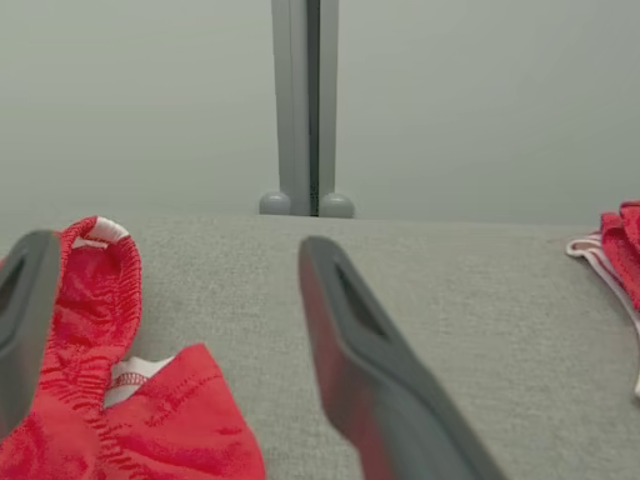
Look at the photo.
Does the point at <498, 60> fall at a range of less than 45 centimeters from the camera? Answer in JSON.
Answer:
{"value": false}
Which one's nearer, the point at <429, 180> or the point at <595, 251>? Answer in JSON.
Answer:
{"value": "point at <595, 251>"}
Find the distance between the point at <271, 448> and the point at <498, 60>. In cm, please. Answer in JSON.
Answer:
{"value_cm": 52.0}
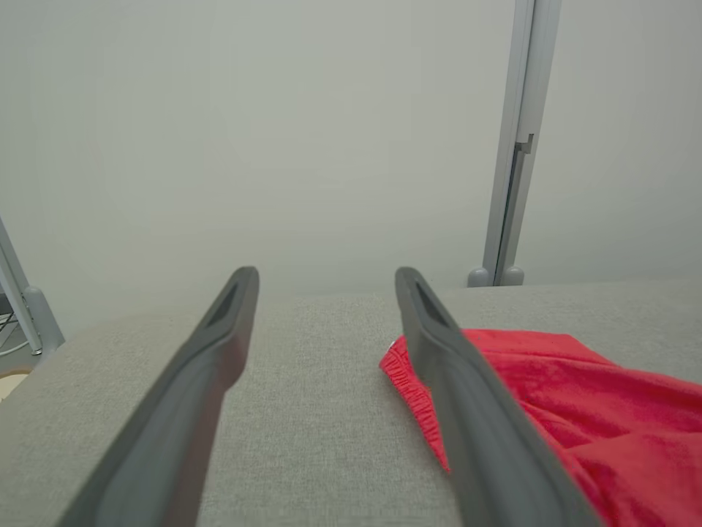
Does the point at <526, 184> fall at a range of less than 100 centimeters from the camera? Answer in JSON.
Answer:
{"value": true}
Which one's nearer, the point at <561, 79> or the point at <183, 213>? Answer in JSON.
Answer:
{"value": "point at <561, 79>"}
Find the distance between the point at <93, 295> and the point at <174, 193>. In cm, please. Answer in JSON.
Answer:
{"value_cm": 33.2}
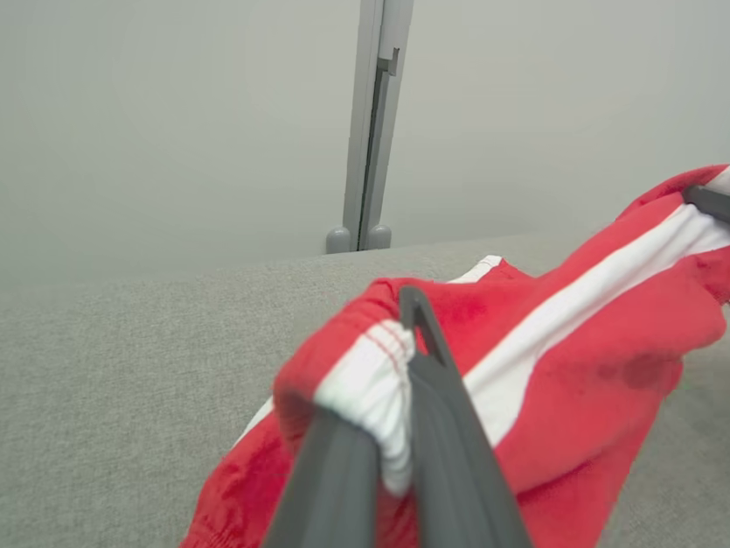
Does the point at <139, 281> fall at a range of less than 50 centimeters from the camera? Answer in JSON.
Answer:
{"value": true}
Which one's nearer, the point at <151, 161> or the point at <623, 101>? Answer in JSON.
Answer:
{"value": "point at <151, 161>"}
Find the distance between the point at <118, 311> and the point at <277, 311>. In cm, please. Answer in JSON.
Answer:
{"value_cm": 10.2}
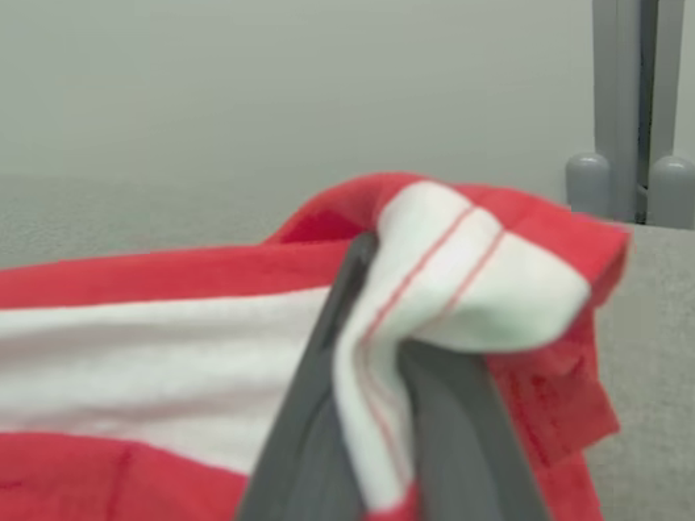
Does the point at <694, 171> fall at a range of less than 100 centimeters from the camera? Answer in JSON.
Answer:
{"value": true}
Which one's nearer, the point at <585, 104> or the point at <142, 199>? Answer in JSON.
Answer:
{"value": "point at <142, 199>"}
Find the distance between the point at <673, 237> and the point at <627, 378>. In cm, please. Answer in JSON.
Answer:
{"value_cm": 10.7}
